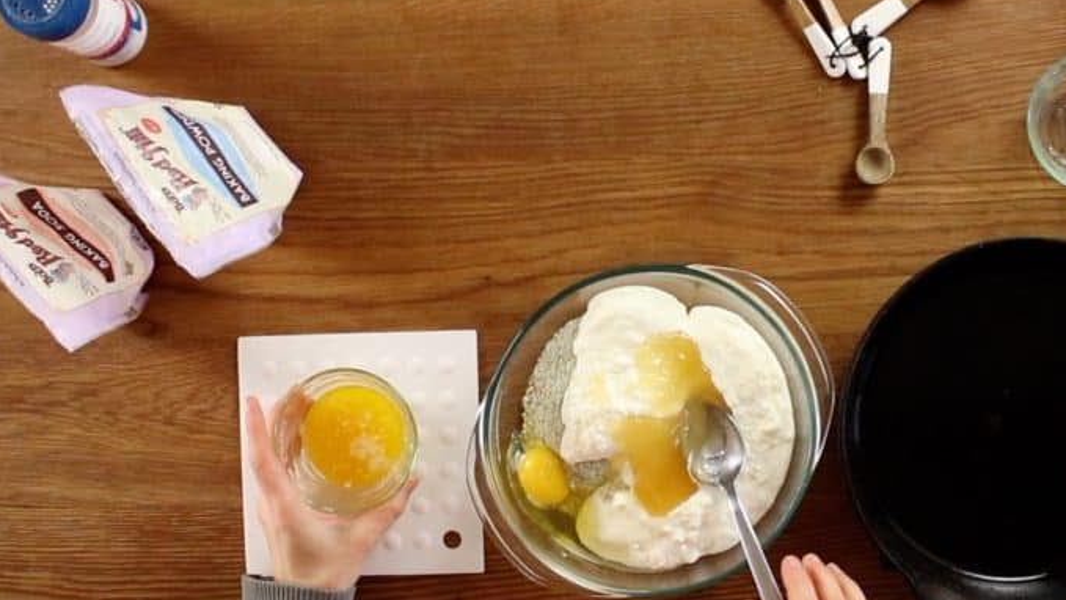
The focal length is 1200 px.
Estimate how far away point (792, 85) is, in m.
0.92
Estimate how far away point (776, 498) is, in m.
0.83
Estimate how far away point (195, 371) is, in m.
0.93
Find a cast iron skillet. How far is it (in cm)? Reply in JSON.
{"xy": [1040, 432], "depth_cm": 84.6}
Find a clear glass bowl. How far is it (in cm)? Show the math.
Position in the image: (507, 426)
Endpoints: (492, 531), (806, 322)
Apparent size = sqrt((806 - 492)^2 + (531 - 322)^2) = 377 px
True size ≈ 26.6 cm
Distance = focal length * true size / apparent size = 1200 * 26.6 / 377 = 84.7 cm
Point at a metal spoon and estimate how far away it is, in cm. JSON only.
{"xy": [721, 470], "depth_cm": 79.6}
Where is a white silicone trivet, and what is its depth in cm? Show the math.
Position in the image: (438, 437)
Endpoints: (306, 336), (482, 569)
Apparent size = sqrt((482 - 306)^2 + (569 - 336)^2) = 292 px
True size ≈ 22.4 cm
Distance = focal length * true size / apparent size = 1200 * 22.4 / 292 = 92.1 cm
